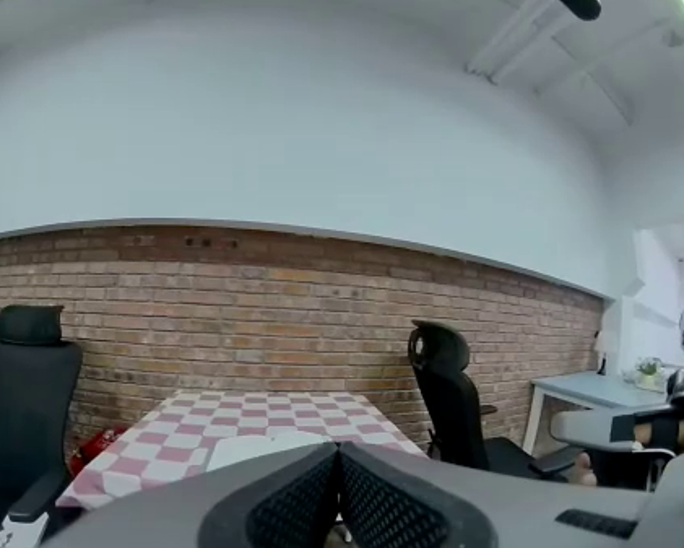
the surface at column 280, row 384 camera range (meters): 0.937
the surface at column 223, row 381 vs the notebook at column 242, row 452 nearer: notebook at column 242, row 452
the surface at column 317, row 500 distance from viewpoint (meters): 0.070
